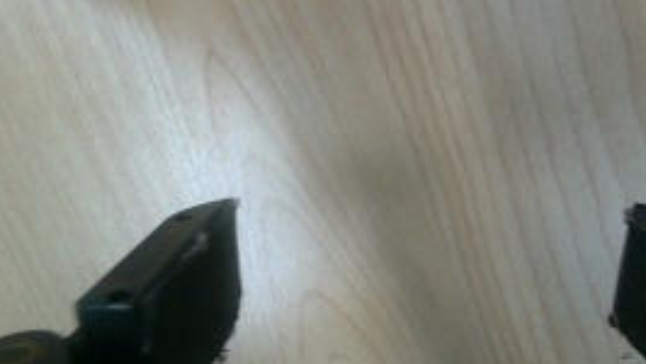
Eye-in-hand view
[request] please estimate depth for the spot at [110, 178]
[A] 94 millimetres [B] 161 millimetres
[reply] B
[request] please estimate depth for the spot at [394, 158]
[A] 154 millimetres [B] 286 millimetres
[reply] A
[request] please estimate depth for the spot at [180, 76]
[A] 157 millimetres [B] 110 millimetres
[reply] A
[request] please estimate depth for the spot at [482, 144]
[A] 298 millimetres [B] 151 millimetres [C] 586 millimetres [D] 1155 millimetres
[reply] B
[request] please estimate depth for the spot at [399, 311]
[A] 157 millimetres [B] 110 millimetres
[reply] A
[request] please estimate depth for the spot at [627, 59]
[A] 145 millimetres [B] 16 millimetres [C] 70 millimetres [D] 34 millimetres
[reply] A
